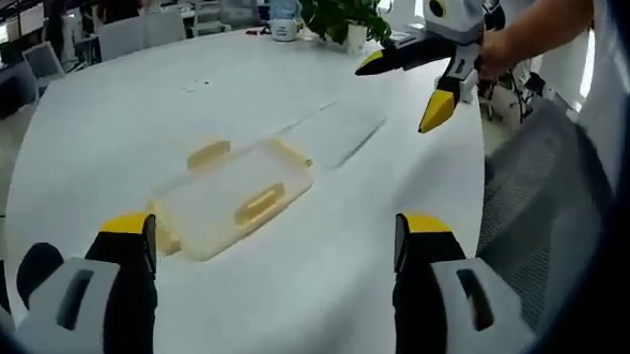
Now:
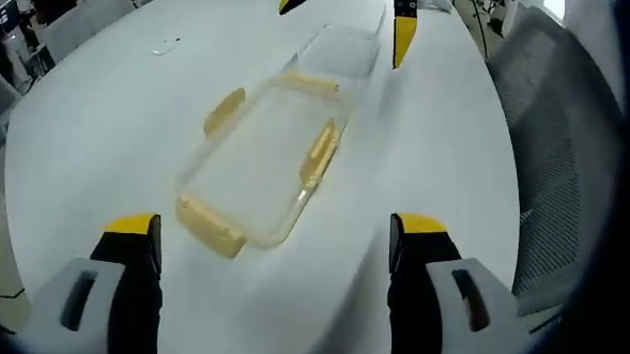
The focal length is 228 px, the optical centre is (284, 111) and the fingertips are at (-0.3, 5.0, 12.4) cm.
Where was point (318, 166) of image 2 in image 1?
[255, 216]
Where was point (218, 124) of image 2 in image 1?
[201, 162]
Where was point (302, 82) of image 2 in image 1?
[282, 149]
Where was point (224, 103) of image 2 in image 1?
[207, 148]
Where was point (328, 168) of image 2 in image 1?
[268, 222]
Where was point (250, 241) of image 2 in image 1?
[184, 250]
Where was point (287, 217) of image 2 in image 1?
[215, 244]
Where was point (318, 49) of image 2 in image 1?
[310, 126]
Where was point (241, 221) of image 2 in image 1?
[182, 233]
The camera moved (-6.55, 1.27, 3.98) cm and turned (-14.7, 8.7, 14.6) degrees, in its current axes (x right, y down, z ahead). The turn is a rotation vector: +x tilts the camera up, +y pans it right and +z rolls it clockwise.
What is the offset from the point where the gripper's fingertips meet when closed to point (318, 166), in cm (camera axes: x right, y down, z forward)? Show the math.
Match in image 1: (255, 216)
Lens distortion: small
Without the rotation = (255, 216) rotated by (14.7, -8.7, -14.6) degrees = (242, 161)
Shift in x = 242 − 318 = -76 px
Pixels from centre = 242 − 284 = -42 px
Depth = (focal length × move right − pixels from centre × move ahead) / shift = (228 × (-6.55) − (-42) × 3.98) / (-76) = (-1493.4 − (-167.16)) / (-76) = -1326.24 / (-76) = 17.5 cm
Right of the camera = (x − centre x) × depth / focal length = (318 − 284) × 17.5 / 228 = 2.6 cm
Down from the camera = (y − centre y) × depth / focal length = (166 − 111) × 17.5 / 228 = 4.2 cm
Offset = (right, down, depth) − fingertips = (2.6, 4.2, 17.5) − (-0.3, 5.0, 12.4) = (2.9, -0.8, 5.1) cm
Would closing now pinch that exact spot? no
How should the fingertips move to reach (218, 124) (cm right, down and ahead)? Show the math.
Match in image 1: (201, 162)
Lens distortion: too large to triangulate
Depth ≈ 20.4 cm
Right of the camera = (x − centre x) × depth / focal length = (218 − 284) × 20.4 / 228 = -5.9 cm
Down from the camera = (y − centre y) × depth / focal length = (124 − 111) × 20.4 / 228 = 1.2 cm
Offset = (right, down, depth) − fingertips = (-5.9, 1.2, 20.4) − (-0.3, 5.0, 12.4) = (-5.6, -3.8, 8.0) cm
Would closing now pinch that exact spot? no
